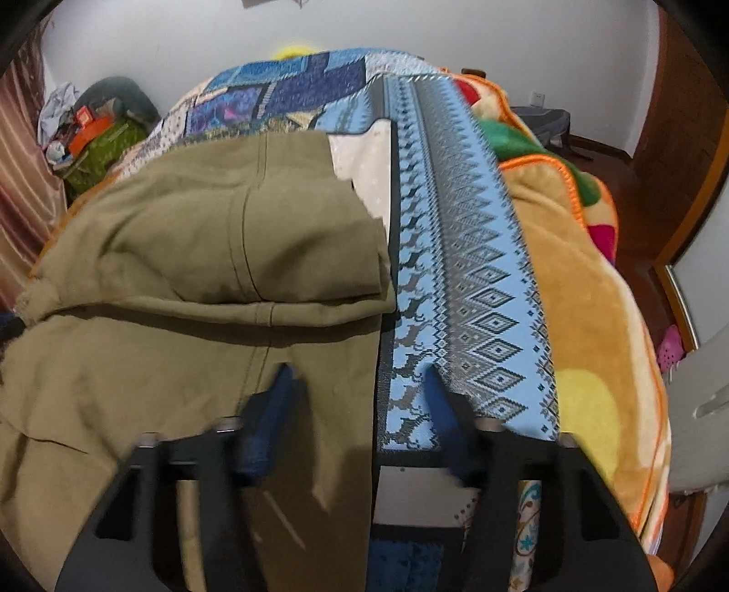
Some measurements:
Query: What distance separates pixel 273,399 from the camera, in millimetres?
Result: Around 93 mm.
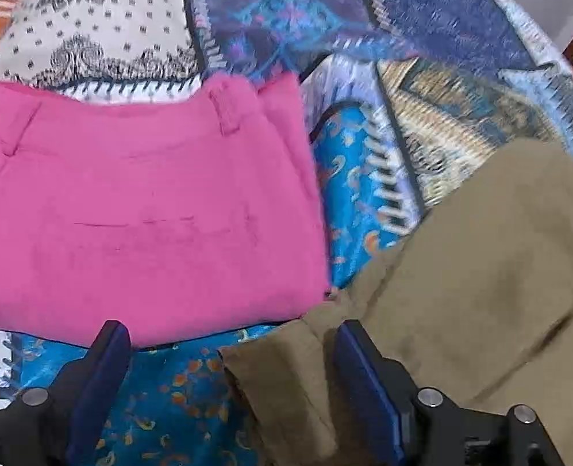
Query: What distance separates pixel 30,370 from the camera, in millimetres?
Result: Around 142 mm.
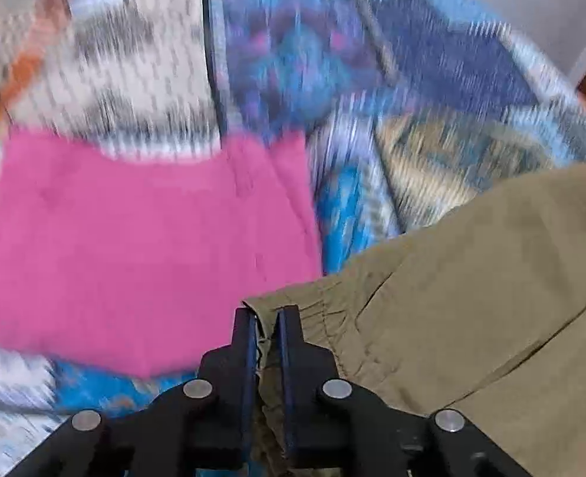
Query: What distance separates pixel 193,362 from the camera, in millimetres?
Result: Around 190 mm.
